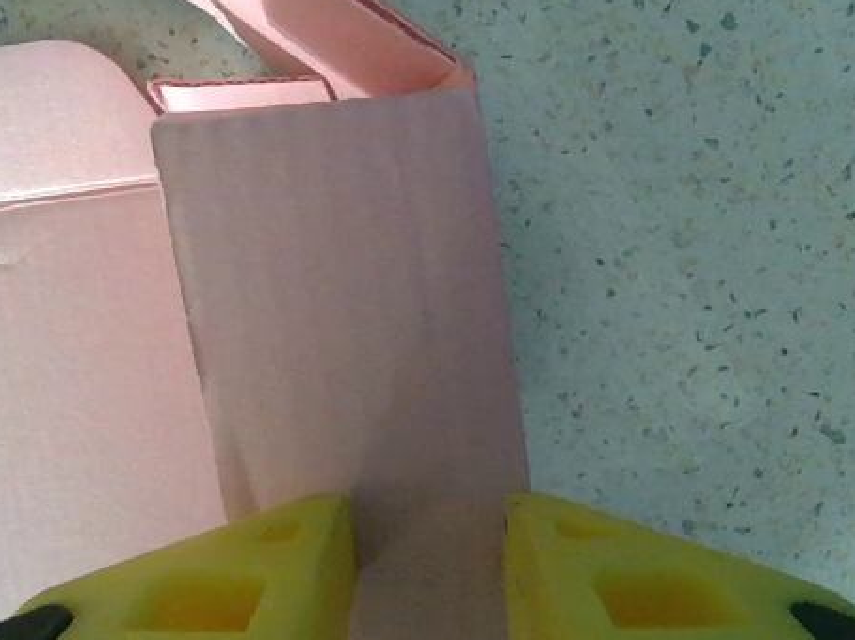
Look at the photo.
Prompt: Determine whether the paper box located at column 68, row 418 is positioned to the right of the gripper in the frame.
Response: no

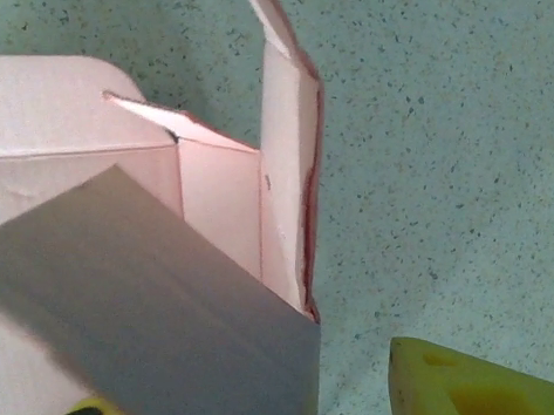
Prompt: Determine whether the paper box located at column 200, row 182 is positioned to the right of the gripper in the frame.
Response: no

